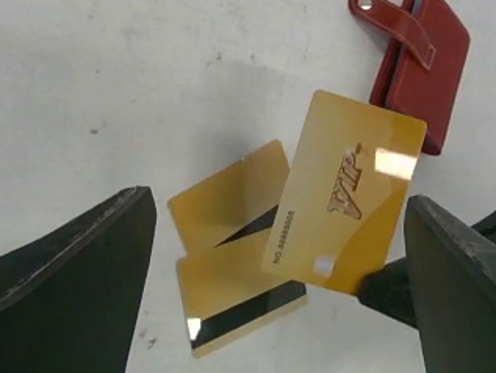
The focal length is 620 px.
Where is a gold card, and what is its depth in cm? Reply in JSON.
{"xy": [357, 151], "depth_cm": 27.4}
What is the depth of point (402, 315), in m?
0.271
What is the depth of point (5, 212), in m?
0.261
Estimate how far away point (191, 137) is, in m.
0.329
